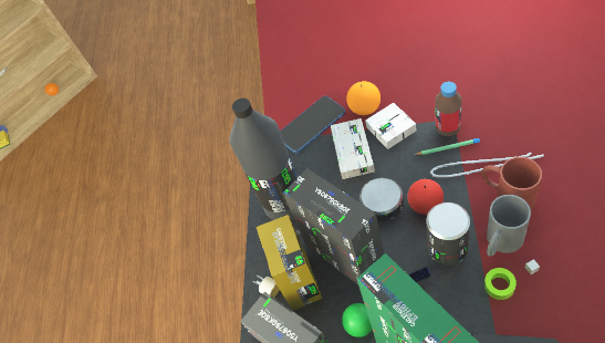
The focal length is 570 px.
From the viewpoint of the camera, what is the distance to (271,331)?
0.95m

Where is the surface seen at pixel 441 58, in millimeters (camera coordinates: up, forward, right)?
(268, 1321, 330)

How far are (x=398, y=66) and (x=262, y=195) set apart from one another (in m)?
0.49

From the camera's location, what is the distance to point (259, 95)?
2566mm

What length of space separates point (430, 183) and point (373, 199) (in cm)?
11.6

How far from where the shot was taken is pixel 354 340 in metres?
0.99

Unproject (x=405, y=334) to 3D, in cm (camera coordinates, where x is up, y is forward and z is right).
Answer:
(-21.0, 72.4, 13.3)

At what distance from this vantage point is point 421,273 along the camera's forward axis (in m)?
1.00

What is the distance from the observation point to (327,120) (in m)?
1.27

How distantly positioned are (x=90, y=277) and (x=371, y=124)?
1459mm

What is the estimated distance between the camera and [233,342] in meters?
1.94

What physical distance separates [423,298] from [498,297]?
317 millimetres

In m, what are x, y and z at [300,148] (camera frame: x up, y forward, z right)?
(0.050, 1.242, -0.004)

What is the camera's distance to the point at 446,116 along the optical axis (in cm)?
113.9

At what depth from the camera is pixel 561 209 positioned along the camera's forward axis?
1044mm

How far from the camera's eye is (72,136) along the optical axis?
2654mm
